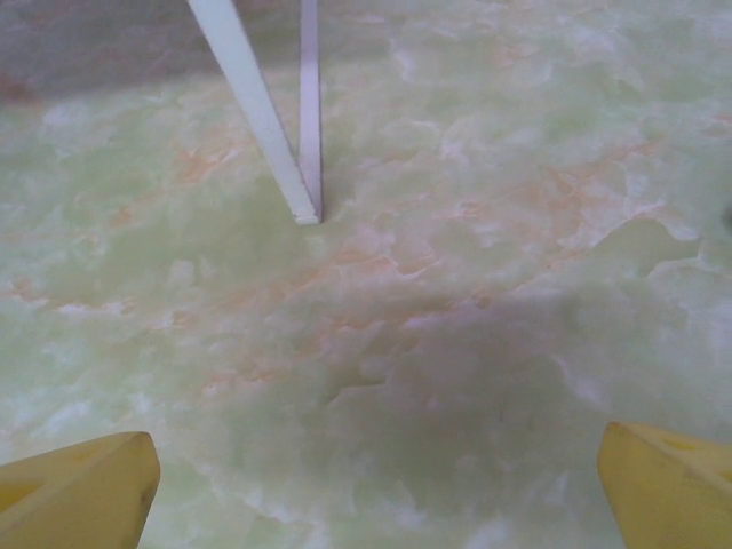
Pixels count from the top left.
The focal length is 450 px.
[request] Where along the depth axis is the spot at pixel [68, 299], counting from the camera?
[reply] approx. 23.0 centimeters
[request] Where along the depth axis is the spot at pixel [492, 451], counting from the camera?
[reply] approx. 17.8 centimeters
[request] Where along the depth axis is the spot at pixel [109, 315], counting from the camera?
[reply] approx. 22.3 centimeters
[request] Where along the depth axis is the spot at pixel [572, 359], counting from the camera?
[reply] approx. 19.1 centimeters
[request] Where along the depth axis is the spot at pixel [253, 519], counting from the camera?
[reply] approx. 17.6 centimeters
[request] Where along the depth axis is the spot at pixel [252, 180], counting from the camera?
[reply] approx. 25.1 centimeters
